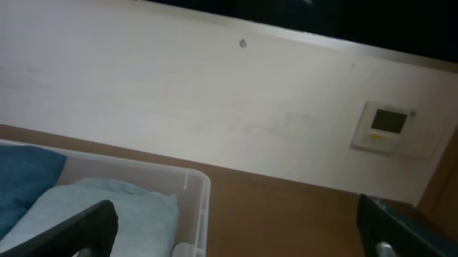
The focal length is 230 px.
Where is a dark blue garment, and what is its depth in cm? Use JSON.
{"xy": [21, 178], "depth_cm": 24.2}
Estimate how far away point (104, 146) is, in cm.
64.6
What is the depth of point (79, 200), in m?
0.24
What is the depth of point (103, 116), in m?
0.64
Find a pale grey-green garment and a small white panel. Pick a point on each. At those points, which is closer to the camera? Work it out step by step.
Pale grey-green garment: pixel (139, 217), depth: about 24.6 cm
Small white panel: pixel (391, 125), depth: about 59.5 cm
Compare the depths: 24.6 < 59.5
Closer: pale grey-green garment
